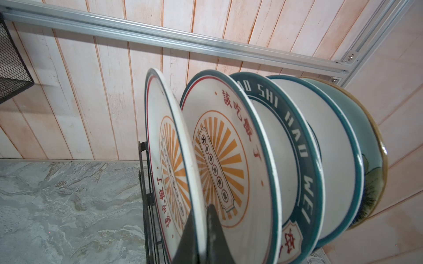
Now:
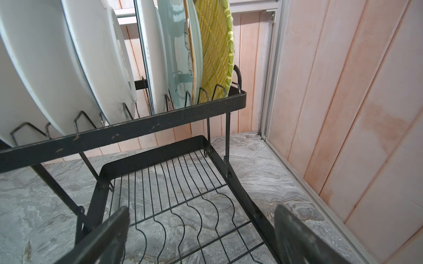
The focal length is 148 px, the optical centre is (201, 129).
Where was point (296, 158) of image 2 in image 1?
hidden
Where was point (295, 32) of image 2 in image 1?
hidden
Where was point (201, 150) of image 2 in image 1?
hidden
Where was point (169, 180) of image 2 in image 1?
hidden
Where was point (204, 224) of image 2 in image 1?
out of view
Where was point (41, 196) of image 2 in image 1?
[60, 211]
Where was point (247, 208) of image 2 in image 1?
out of view
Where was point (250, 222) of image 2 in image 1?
out of view
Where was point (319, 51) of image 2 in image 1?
hidden
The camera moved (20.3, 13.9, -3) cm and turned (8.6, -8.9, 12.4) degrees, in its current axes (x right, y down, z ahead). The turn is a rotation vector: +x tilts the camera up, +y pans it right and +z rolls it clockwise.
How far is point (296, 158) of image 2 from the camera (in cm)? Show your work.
Match in image 1: hidden, so can't triangulate
Depth by eye ~ 44.3 cm
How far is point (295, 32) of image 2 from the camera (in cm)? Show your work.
Match in image 1: hidden, so can't triangulate
Depth by eye ~ 38.6 cm
